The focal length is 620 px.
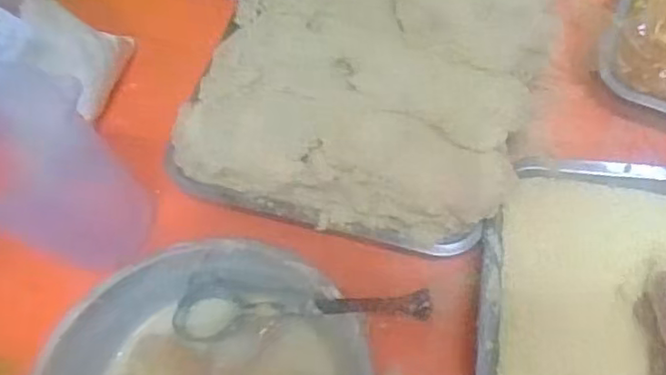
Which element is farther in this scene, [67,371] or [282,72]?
[282,72]

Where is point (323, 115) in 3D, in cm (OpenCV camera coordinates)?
(-0.6, -5.7, 50.6)

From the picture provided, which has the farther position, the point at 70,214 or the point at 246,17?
the point at 70,214

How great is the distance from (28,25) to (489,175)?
432mm

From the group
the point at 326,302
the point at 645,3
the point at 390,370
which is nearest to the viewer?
the point at 326,302

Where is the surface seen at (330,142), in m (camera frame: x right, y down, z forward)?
(-0.001, -0.035, 0.487)

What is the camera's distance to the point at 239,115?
1.803 feet

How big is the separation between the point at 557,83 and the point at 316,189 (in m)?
0.275

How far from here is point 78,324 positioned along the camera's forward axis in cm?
50.3

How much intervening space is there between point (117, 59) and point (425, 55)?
13.00 inches

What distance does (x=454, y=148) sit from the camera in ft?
1.599

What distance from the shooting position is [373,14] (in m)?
0.522

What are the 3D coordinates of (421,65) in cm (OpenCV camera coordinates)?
(7.3, -10.1, 51.0)

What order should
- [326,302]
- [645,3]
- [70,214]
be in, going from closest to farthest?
[326,302] → [645,3] → [70,214]

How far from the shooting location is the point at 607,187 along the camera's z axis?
52.1cm

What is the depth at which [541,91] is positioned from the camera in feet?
1.968

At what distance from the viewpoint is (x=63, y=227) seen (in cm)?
66.5

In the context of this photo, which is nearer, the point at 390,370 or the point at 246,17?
the point at 390,370

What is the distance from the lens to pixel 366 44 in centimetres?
51.5

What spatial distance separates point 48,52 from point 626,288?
0.554m

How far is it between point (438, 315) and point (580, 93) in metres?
0.271

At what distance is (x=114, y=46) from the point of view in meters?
0.670

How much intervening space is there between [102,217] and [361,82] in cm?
34.1
